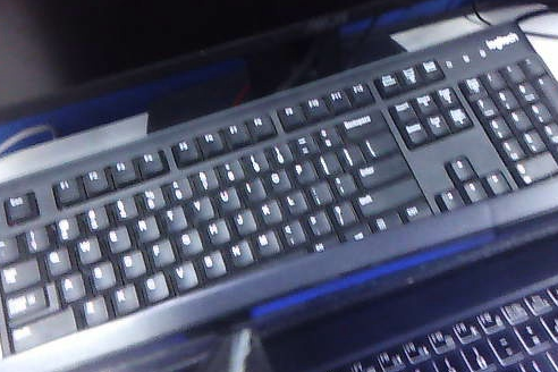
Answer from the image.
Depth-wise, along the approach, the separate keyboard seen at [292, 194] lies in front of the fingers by 231 millimeters.
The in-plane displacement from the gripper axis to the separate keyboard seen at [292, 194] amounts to 9 millimeters to the right and 140 millimeters down.
